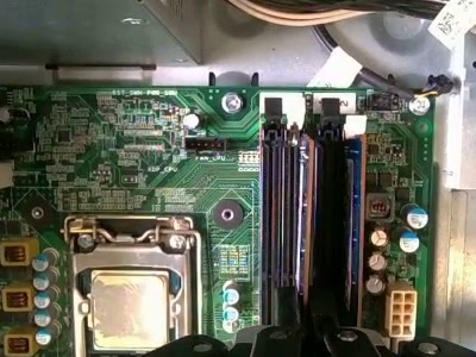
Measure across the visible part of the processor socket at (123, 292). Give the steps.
True size ≈ 5.0 cm
Edges: (72, 297), (200, 287)
Apparent size = √((200 - 72)² + (297 - 287)²) = 128 px
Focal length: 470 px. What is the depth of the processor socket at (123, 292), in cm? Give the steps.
Distance from the camera = focal length × true size / apparent size = 470 × 5.0 / 128 = 18.4 cm
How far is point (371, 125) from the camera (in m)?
0.182
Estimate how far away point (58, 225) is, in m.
0.185
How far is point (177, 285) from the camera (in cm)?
18.4
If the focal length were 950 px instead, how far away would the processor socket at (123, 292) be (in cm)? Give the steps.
Distance from the camera = focal length × true size / apparent size = 950 × 5.0 / 128 = 37.1 cm
